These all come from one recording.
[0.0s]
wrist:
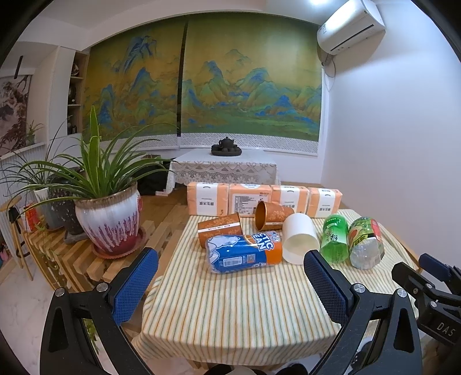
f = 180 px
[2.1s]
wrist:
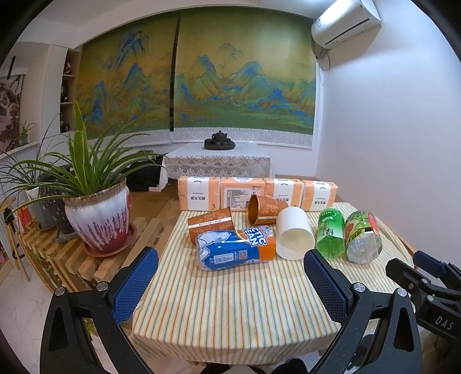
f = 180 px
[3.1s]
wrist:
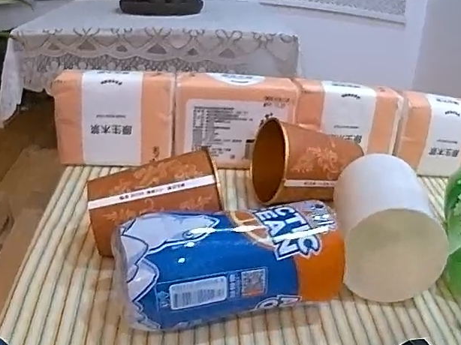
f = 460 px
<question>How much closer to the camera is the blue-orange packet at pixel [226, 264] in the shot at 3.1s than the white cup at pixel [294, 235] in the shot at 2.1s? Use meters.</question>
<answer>0.051</answer>
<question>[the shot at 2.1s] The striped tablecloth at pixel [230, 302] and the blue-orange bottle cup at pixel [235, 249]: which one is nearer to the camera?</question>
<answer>striped tablecloth</answer>
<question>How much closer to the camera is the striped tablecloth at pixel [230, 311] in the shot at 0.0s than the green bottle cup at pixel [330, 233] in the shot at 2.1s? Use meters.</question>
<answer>0.074</answer>
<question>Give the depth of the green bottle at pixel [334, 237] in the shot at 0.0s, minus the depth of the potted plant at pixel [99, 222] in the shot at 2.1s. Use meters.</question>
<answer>0.049</answer>
